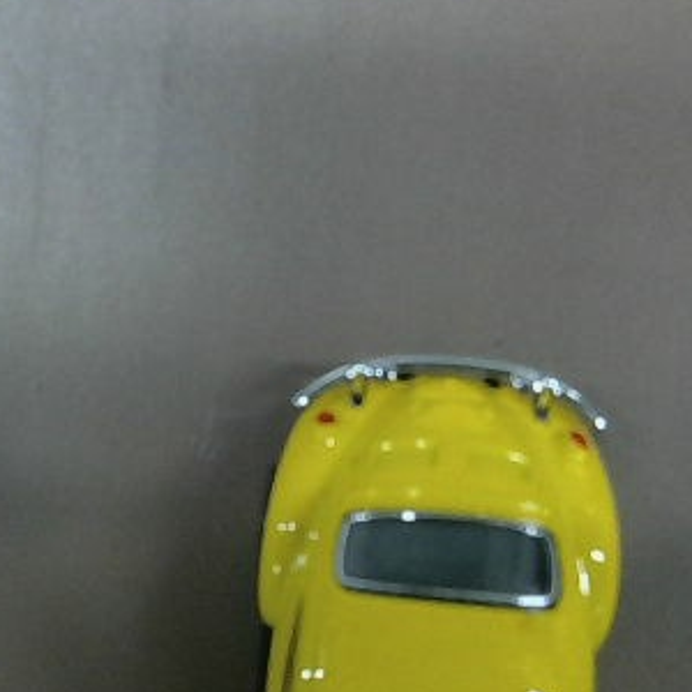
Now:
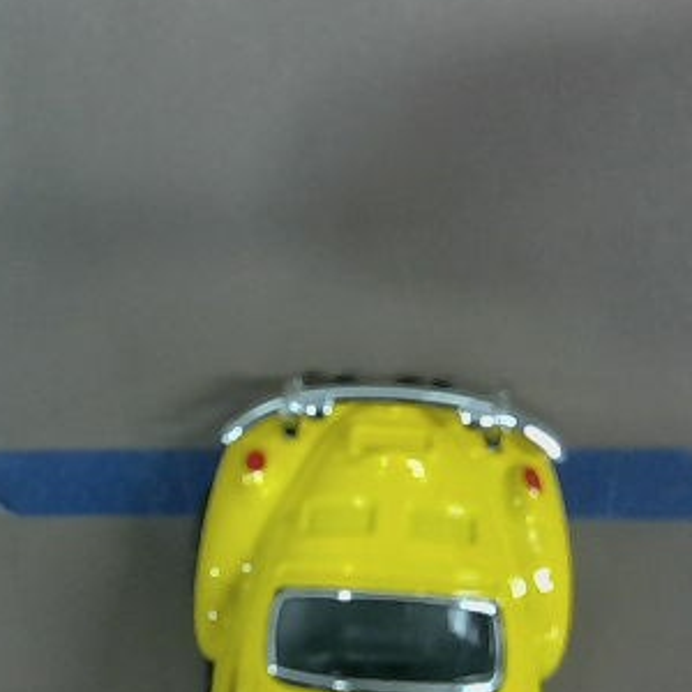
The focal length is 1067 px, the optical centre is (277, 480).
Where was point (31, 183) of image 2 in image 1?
out of view
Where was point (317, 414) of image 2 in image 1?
moved
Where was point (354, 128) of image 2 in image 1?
out of view
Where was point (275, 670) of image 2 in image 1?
moved
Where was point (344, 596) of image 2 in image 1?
moved
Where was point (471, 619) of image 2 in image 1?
moved
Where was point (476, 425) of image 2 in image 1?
moved
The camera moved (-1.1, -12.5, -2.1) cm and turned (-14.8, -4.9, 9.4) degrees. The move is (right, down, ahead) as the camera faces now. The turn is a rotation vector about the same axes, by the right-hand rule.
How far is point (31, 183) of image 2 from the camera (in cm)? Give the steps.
Match in image 1: out of view, so can't triangulate
Depth ≈ 13.6 cm
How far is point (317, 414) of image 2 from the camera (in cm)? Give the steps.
Match in image 1: it moved, so can't triangulate
Depth ≈ 13.8 cm
